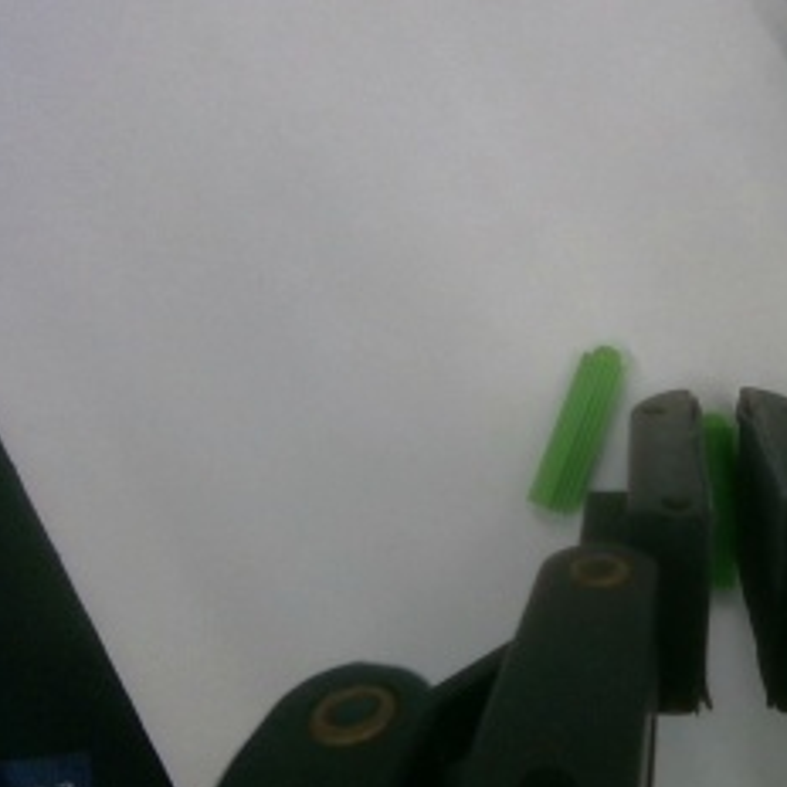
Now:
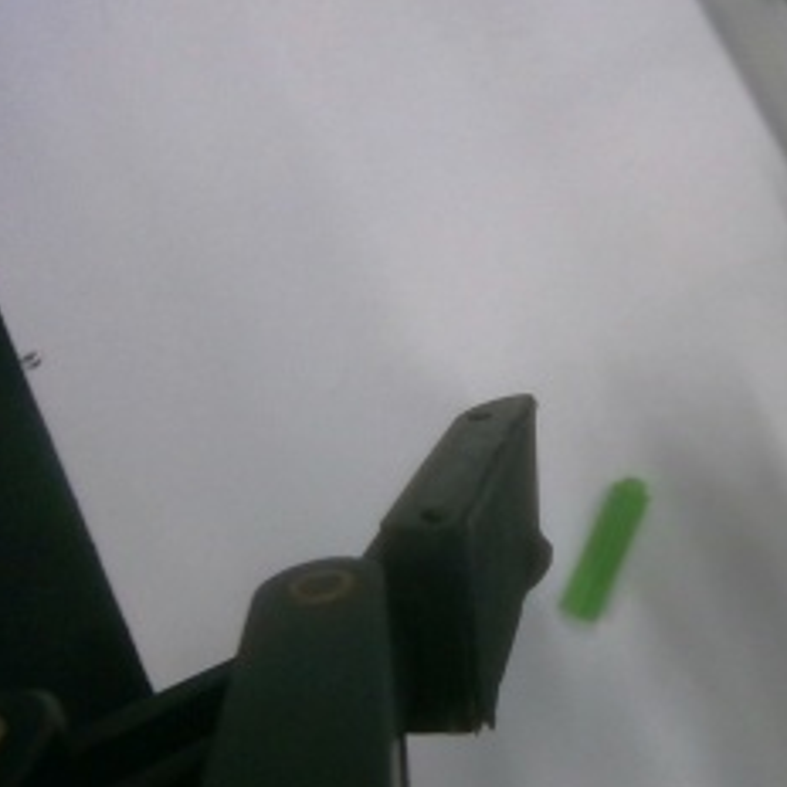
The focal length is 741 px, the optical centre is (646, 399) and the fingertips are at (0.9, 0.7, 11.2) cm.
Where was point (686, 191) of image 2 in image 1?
[650, 13]
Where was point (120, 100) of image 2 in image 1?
out of view
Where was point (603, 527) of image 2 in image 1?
[573, 404]
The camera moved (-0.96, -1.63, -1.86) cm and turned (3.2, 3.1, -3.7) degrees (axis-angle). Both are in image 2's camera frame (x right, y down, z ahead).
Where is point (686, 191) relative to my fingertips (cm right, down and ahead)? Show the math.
Same point in image 1: (650, 13)
Lens distortion: small
With the camera's turn undone = (650, 13) rotated by (-3.2, -3.1, 3.7) degrees = (633, 64)
Disparity in y = 64 - 191 = -127 px
Pixels from centre = 64 - 399 = -335 px
Depth = (focal length * move down - pixels from centre * move ahead) / disparity = (741 * (-1.63) - (-335) * (-1.86)) / (-127) = (-1207.83 - 623.1) / (-127) = -1830.93 / (-127) = 14.4 cm
Right of the camera = (x - centre x) * depth / focal length = (686 - 646) * 14.4 / 741 = 0.8 cm
Down from the camera = (y - centre y) * depth / focal length = (191 - 399) * 14.4 / 741 = -4.0 cm
Offset = (right, down, depth) - fingertips = (0.8, -4.0, 14.4) - (0.9, 0.7, 11.2) = (-0.1, -4.7, 3.2) cm
Would closing now pinch that exact spot? no
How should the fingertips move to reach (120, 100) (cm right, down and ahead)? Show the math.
Same point in image 1: out of view, so can't triangulate
Depth ≈ 13.8 cm
Right of the camera ≈ -9.9 cm
Down from the camera ≈ -5.7 cm
Offset = (right, down, depth) - fingertips = (-9.9, -5.7, 13.8) - (0.9, 0.7, 11.2) = (-10.8, -6.4, 2.6) cm
Would closing now pinch that exact spot? no
